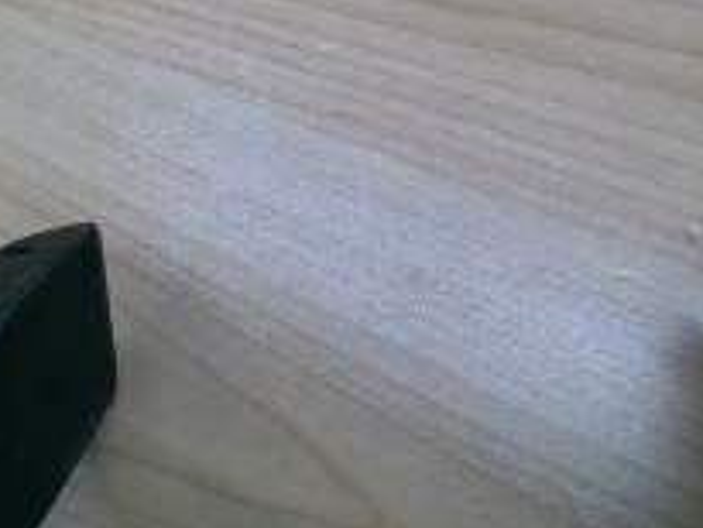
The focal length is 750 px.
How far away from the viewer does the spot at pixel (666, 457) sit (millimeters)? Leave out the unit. 95
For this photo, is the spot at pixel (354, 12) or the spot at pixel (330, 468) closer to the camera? spot at pixel (330, 468)
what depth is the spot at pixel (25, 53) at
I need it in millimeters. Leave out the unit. 125
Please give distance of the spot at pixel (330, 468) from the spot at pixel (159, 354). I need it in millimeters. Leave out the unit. 28
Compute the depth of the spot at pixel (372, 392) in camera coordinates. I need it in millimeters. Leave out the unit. 99
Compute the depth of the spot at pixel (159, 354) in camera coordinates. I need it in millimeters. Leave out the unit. 102
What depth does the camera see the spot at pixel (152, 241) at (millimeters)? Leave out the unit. 109
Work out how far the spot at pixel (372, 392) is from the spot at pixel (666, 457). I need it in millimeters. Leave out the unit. 38
